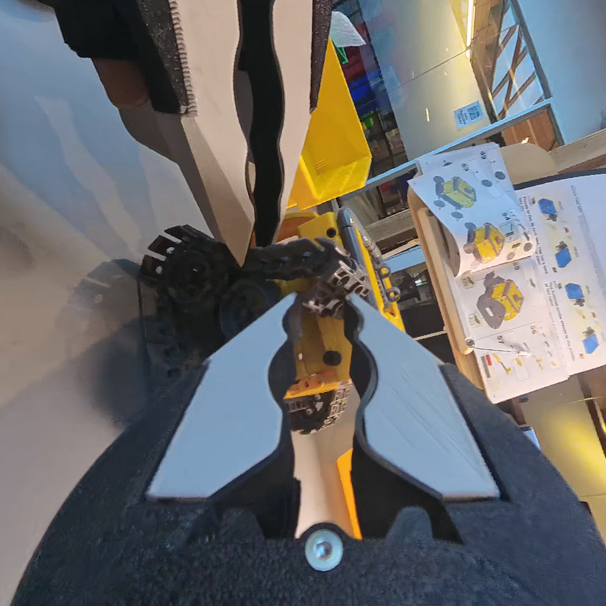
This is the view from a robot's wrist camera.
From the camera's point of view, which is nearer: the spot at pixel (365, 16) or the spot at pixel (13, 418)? spot at pixel (13, 418)
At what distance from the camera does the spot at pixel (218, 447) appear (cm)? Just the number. 7.0
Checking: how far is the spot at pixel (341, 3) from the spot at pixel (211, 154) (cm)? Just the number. 610.4
